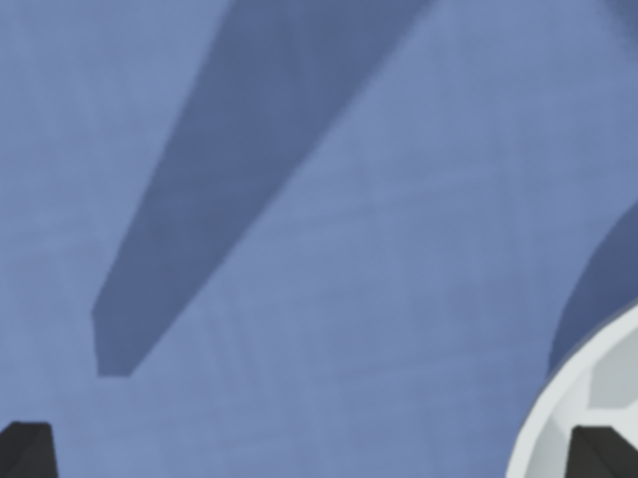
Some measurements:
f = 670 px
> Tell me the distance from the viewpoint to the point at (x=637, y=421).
around 135 mm
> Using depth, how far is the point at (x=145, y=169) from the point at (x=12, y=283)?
around 36 mm
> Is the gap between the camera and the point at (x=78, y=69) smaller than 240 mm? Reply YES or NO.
YES
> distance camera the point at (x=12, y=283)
around 130 mm
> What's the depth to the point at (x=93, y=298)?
around 131 mm
